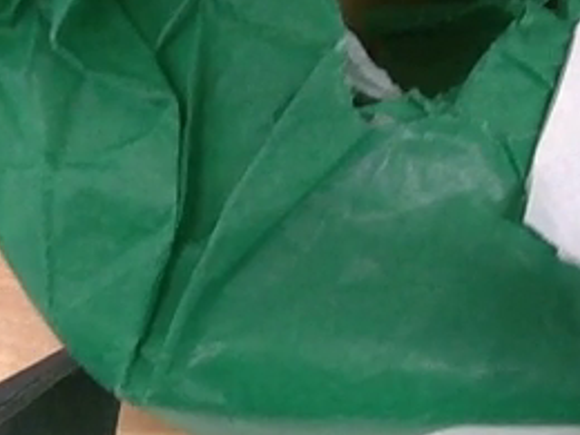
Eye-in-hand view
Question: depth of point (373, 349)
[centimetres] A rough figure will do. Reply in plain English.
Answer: Its depth is about 9 cm.

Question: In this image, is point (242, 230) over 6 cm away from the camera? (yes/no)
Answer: yes

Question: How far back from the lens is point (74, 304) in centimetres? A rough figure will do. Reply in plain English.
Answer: Around 9 cm.

